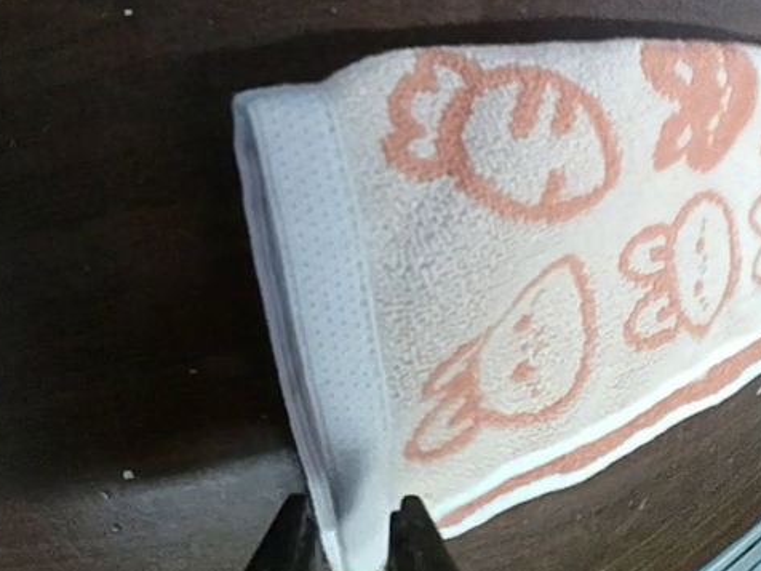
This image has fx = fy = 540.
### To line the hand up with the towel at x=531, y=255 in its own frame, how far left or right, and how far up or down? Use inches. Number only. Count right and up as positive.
[1.7, 1.3]

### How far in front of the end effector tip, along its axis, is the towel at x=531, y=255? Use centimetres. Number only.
4.9

